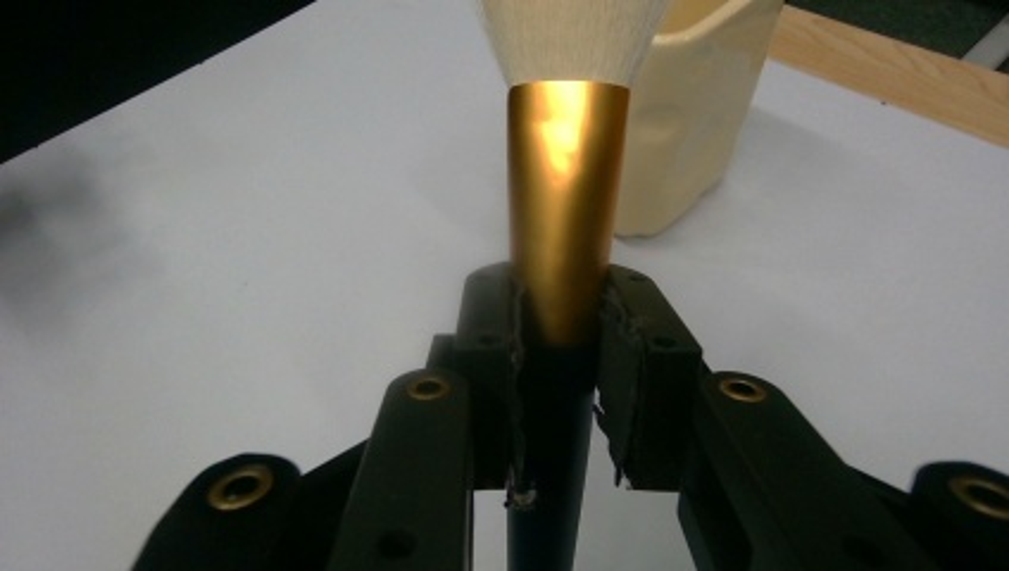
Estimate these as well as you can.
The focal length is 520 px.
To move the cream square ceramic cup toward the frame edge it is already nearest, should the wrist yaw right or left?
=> Left
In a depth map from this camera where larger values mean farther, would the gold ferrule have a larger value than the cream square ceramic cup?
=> No
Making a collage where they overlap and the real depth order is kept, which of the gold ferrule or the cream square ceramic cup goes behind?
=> The cream square ceramic cup
